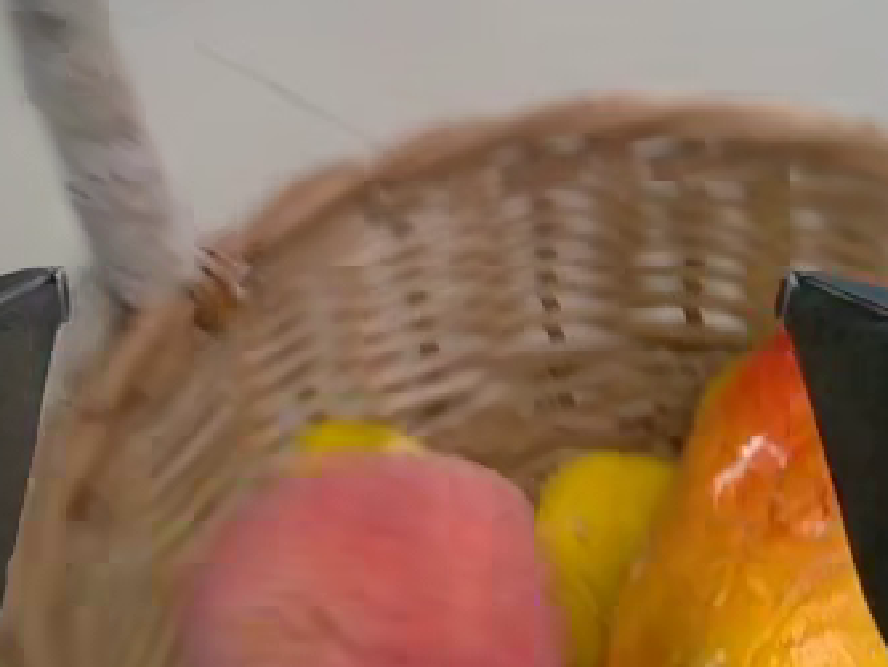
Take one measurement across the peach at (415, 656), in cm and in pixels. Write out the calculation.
True size ≈ 5.8 cm
Opposite edges: (187, 656), (562, 656)
Size in pixels = 562 - 187 = 375 px
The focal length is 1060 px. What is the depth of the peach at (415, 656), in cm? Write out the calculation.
Depth = focal length · true size / size in pixels = 1060 · 5.8 / 375 = 16.4 cm
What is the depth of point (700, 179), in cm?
23.5
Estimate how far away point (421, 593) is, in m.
0.156
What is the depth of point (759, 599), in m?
0.158
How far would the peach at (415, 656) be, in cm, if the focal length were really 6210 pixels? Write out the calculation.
Depth = focal length · true size / size in pixels = 6210 · 5.8 / 375 = 96.0 cm
